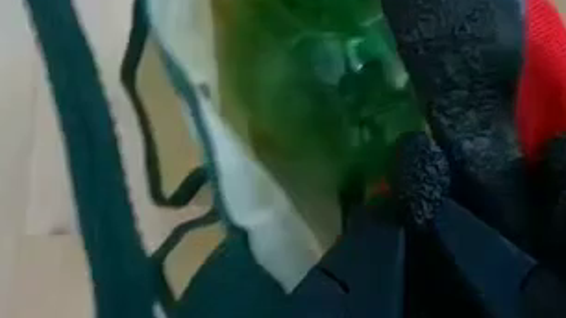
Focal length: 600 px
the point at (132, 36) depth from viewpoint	264 mm
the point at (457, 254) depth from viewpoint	79 mm
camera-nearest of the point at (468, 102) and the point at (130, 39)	the point at (468, 102)
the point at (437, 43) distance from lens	117 mm
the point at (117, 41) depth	272 mm
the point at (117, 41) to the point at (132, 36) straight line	11 mm
